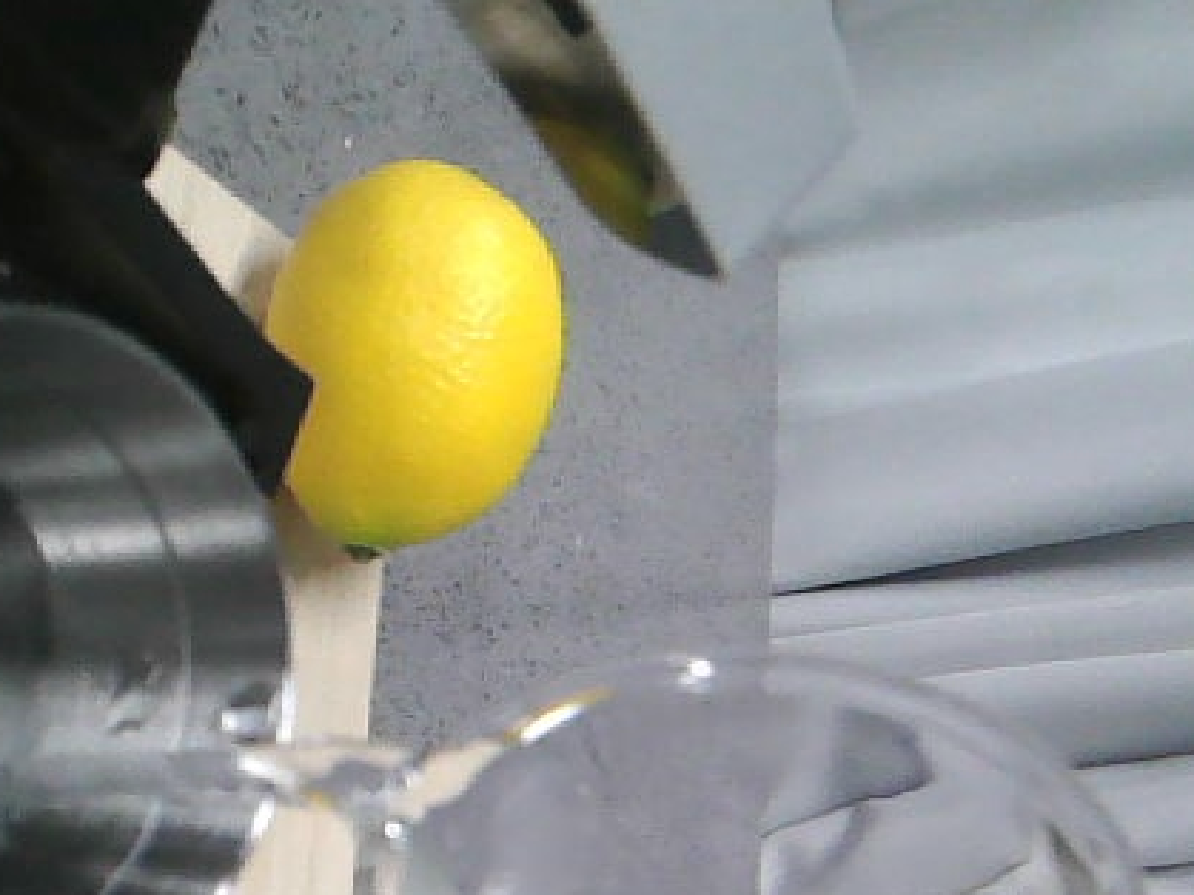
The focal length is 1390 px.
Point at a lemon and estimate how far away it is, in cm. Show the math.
Position in the image: (420, 289)
Opposite edges: (392, 162), (446, 532)
Span in pixels = sqrt((446 - 392)^2 + (532 - 162)^2) = 374 px
True span: about 7.9 cm
Distance from the camera = focal length * true span / span in pixels = 1390 * 7.9 / 374 = 29.4 cm
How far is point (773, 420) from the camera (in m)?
0.710
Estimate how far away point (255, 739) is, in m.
0.115
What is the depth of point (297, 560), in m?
0.321
